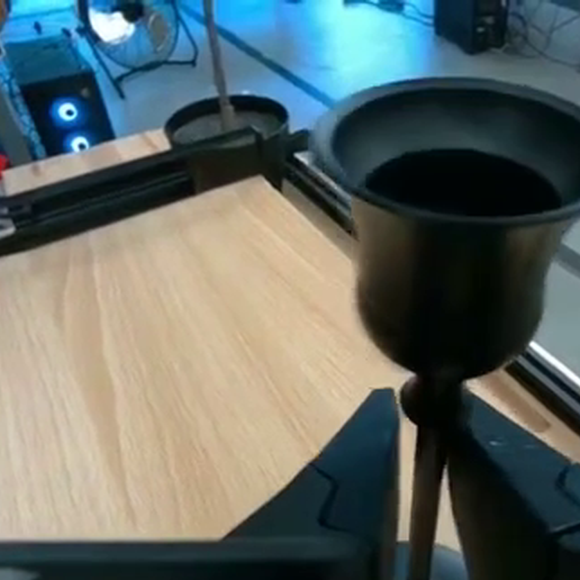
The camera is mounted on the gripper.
From the fingertips, the distance to the candle stick holder at pixel (462, 235) comes to 51 millimeters.
